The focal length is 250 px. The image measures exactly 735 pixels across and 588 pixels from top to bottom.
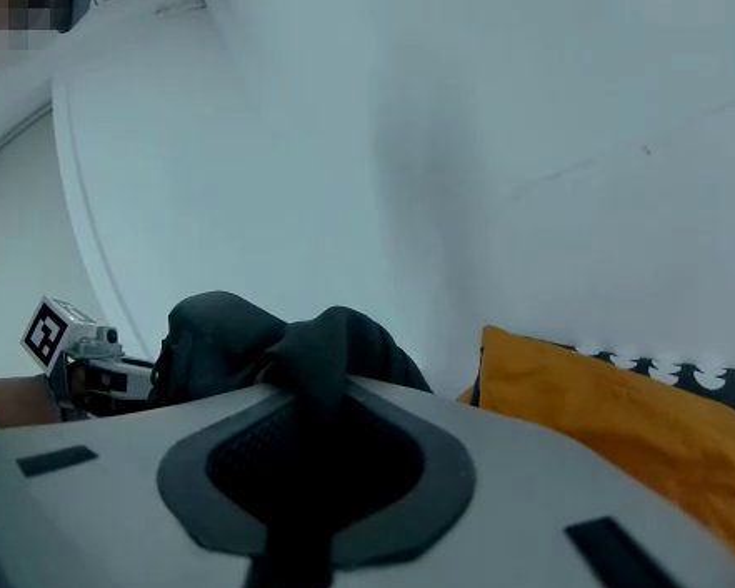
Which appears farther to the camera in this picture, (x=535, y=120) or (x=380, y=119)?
(x=380, y=119)

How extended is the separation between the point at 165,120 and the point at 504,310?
137.1cm

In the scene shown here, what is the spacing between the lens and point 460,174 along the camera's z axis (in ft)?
1.364

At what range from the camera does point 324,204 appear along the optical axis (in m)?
0.929

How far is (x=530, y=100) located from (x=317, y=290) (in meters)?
0.899

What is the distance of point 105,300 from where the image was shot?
27.14 inches

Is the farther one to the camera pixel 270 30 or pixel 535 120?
pixel 270 30

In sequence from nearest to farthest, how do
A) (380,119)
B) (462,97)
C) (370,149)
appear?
(462,97) → (380,119) → (370,149)

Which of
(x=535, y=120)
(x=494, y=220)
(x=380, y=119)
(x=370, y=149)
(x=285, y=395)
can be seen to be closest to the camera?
(x=285, y=395)

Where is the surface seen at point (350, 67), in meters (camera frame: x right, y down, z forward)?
(-0.021, -0.519, 0.444)

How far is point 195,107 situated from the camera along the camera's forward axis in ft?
2.441

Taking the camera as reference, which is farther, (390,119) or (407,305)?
(407,305)

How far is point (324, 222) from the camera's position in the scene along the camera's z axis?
38.89 inches

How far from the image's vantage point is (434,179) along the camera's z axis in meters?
0.474

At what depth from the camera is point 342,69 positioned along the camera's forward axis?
1.526 ft

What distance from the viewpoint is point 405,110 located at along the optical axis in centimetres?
42.0

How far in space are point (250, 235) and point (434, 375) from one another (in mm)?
872

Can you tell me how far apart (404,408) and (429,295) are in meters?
0.644

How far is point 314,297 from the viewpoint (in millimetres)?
1004

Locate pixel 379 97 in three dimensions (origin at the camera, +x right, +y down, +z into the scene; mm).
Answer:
(38, -417, 446)

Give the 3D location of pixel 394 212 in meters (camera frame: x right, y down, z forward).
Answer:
(0.074, -0.213, 0.643)

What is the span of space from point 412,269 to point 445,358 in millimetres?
311

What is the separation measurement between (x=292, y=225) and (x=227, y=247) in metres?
0.273
